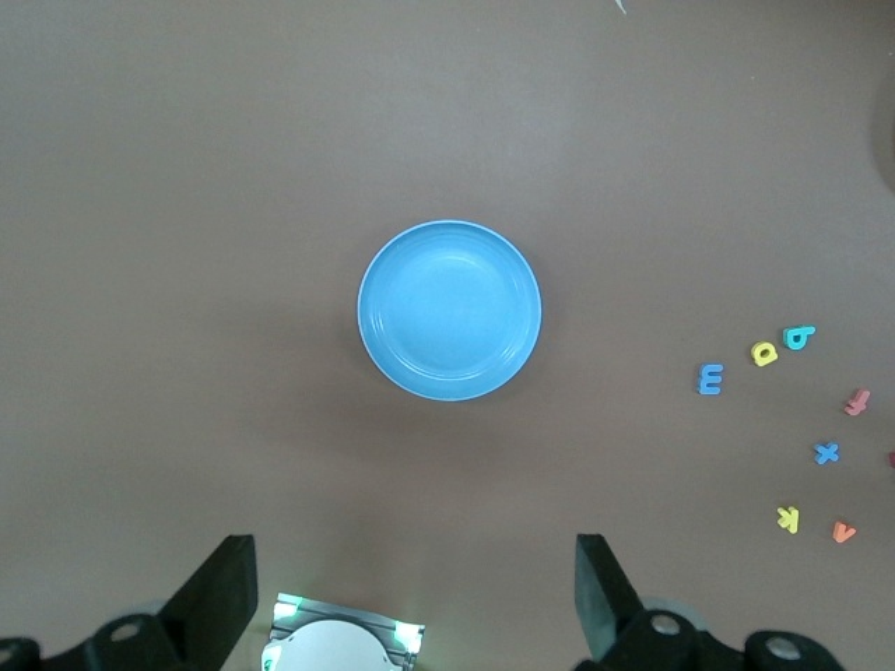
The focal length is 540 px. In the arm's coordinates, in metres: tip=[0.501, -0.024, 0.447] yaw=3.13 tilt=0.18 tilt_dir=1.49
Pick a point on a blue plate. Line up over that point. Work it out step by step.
Blue plate: pixel (449, 301)
Going straight down, the gripper lands at: (446, 291)
Error right in the picture: about 0.003 m
Error up in the picture: about -0.010 m
Picture right, in the arm's axes = (cos(yaw), sin(yaw)) = (cos(3.13), sin(3.13)) = (-1.000, 0.012)
Picture up, in the arm's axes = (-sin(yaw), cos(yaw)) = (-0.012, -1.000)
Move = error right * picture right + error up * picture up = 0.003 * (-1.000, 0.012) + (-0.010) * (-0.012, -1.000) = (-0.003, 0.010) m
New position = tip + move = (0.501, -0.024) + (-0.003, 0.010) = (0.498, -0.014) m
Distance to move = sqrt((-0.003)^2 + 0.010^2) = 0.010 m
Lined up before the move (within 0.02 m)? 0.010 < 0.02, so yes
